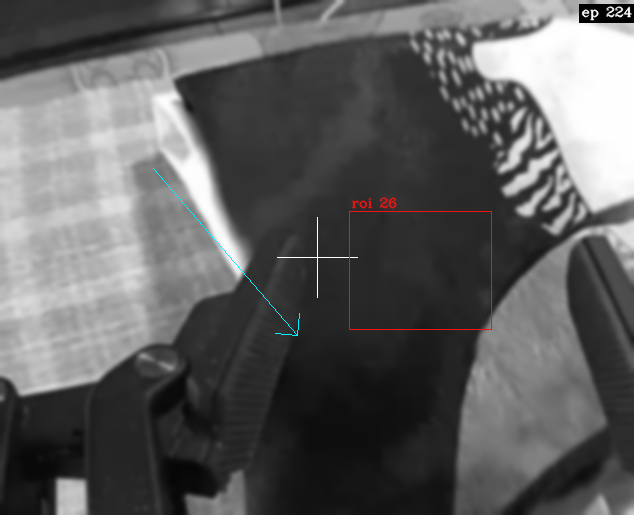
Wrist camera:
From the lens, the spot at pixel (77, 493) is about 184 millimeters away.
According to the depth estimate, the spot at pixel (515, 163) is 220 millimeters from the camera.
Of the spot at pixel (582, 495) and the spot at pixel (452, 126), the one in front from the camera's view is the spot at pixel (582, 495).
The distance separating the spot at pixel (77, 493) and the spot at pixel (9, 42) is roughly 701 millimeters.
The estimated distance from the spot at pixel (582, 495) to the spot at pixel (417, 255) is 98 millimeters.
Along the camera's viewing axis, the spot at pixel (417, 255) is 193 millimeters out.
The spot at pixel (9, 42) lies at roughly 698 millimeters from the camera.
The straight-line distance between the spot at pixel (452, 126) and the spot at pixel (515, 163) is 28 millimeters.
